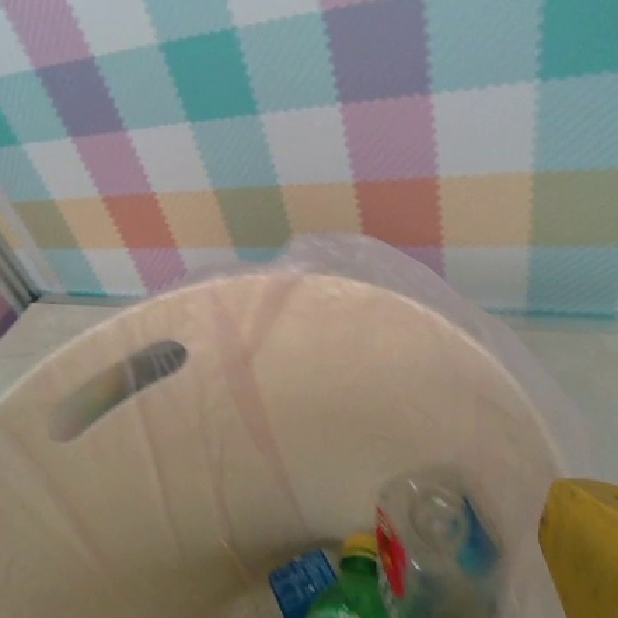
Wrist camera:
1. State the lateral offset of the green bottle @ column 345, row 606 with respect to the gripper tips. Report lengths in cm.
right 5.2 centimetres
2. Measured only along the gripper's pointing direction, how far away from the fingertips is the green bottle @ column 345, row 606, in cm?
approximately 15.4 centimetres
